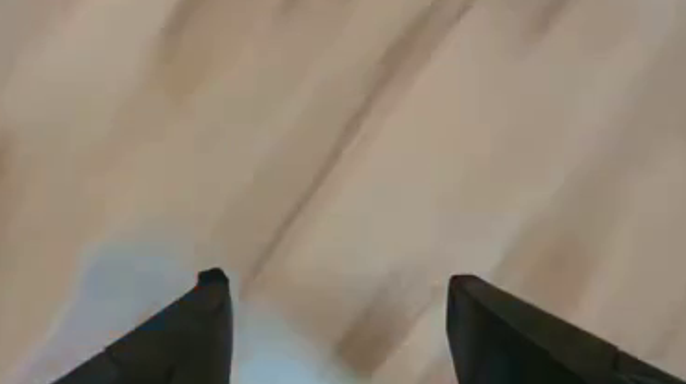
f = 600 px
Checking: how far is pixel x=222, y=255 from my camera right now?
~0.30 m
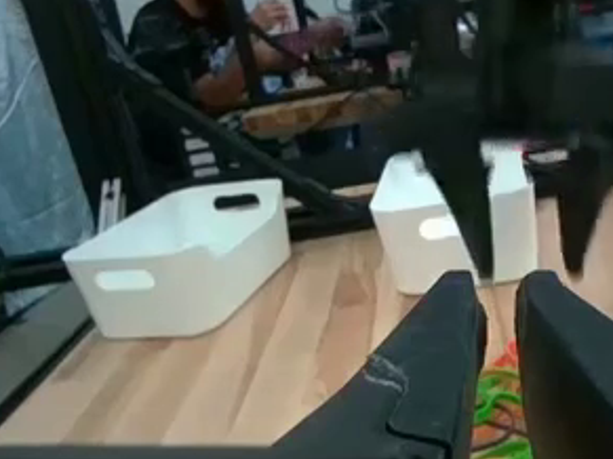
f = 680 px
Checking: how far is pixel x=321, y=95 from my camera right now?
~1.85 m
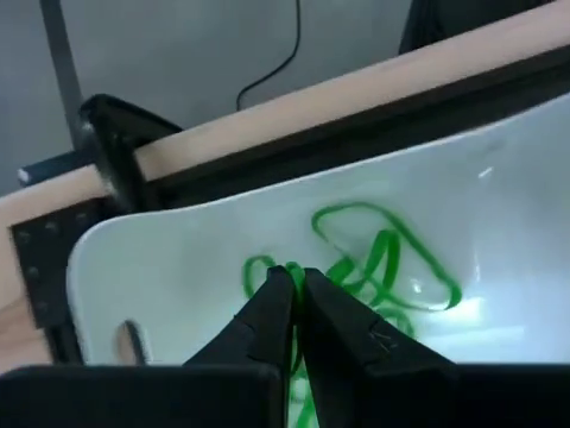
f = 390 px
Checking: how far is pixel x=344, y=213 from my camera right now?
~0.19 m
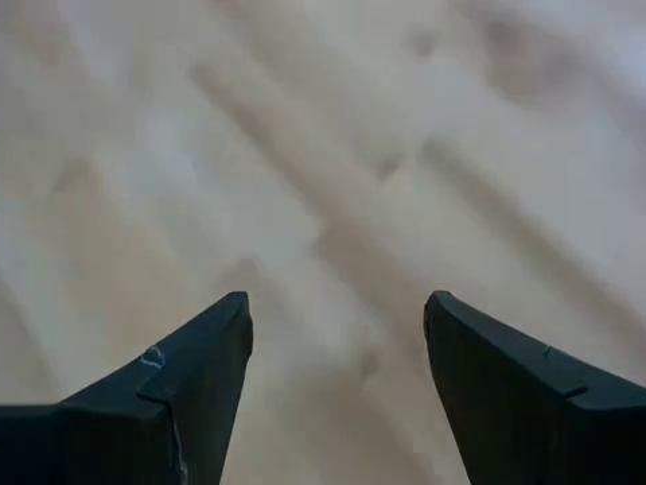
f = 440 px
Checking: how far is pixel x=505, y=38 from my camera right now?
~0.28 m
